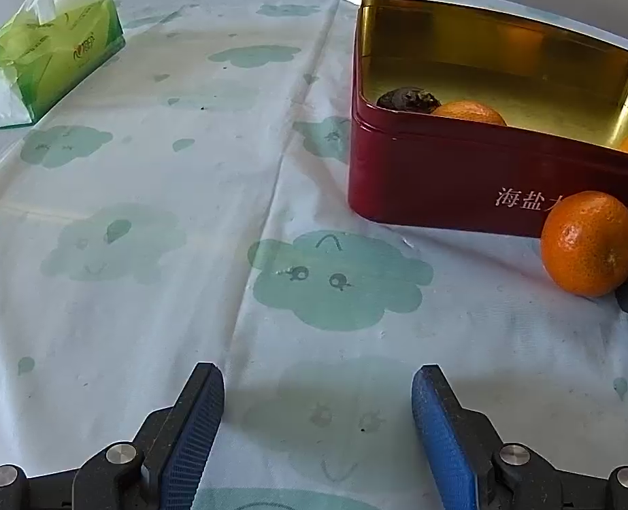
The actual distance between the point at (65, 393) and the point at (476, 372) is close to 5.5 inches.
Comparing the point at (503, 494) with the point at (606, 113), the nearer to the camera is the point at (503, 494).
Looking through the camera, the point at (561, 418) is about 4.5 inches away.
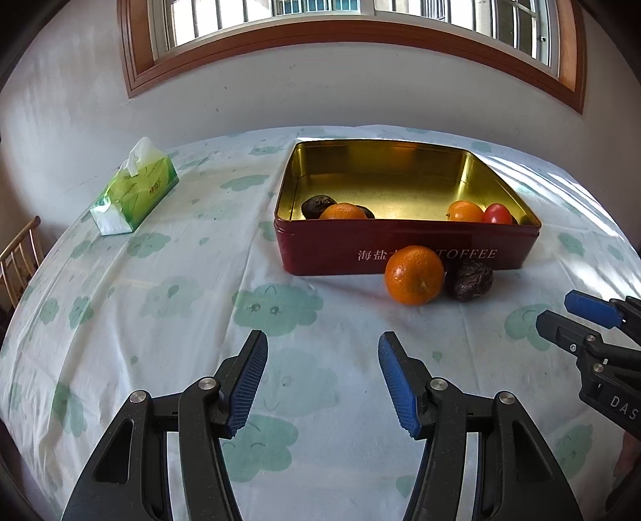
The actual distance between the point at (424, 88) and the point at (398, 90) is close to 2.9 inches.
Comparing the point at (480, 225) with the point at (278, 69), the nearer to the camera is the point at (480, 225).
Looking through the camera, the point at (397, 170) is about 11.8 inches away.
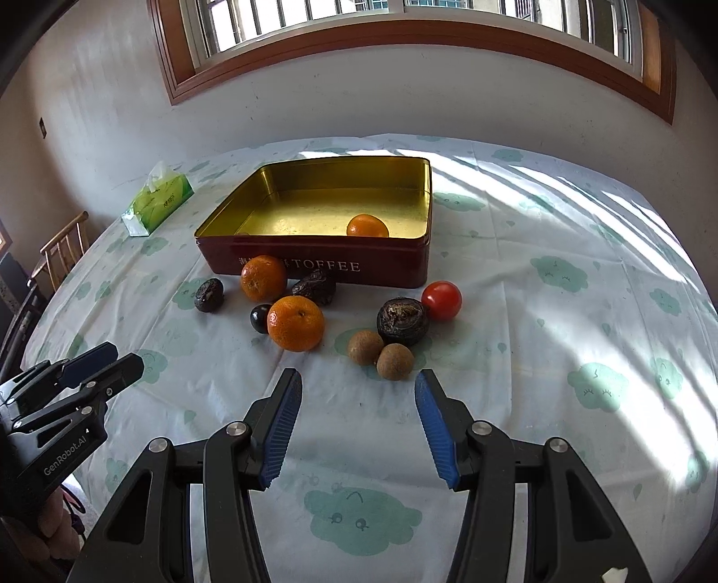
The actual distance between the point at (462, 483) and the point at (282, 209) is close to 14.2 inches.
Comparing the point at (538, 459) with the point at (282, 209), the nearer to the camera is the point at (538, 459).
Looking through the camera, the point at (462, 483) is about 2.4 inches away.
